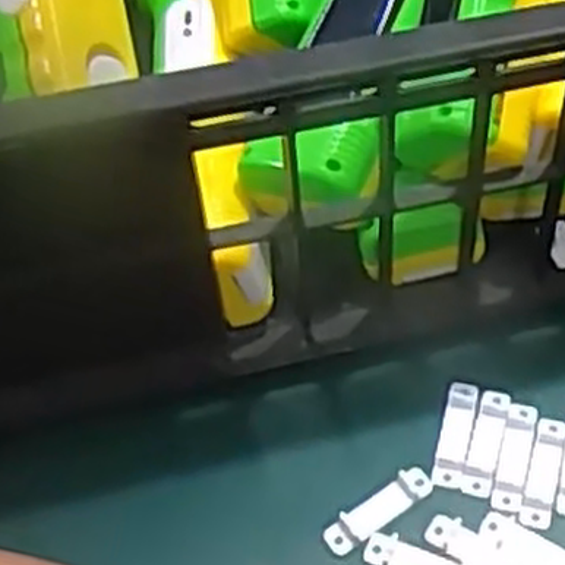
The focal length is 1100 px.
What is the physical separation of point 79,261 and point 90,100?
0.217 feet

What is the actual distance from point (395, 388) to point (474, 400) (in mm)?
27

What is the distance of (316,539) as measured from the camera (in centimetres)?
34.6

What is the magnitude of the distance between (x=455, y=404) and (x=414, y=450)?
21mm

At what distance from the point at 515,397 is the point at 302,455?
73 mm

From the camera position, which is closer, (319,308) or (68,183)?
(68,183)

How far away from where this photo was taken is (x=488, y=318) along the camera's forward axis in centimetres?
38.1

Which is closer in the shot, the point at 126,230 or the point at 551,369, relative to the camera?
the point at 126,230

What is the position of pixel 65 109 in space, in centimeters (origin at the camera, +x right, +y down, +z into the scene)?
(-5.3, -4.3, 27.4)

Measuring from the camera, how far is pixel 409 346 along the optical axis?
0.378 metres

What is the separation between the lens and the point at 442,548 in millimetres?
341

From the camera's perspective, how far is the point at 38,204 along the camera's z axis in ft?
0.984

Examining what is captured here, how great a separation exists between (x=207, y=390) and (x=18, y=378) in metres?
0.060

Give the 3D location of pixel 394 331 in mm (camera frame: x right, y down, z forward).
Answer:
(38, 17, 378)

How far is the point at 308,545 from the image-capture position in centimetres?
34.5

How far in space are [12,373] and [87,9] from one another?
0.437 ft

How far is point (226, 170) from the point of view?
1.150 ft

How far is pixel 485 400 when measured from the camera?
1.197 feet

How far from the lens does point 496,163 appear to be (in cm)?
33.5

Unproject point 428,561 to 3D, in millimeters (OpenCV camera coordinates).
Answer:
(44, 83, 339)
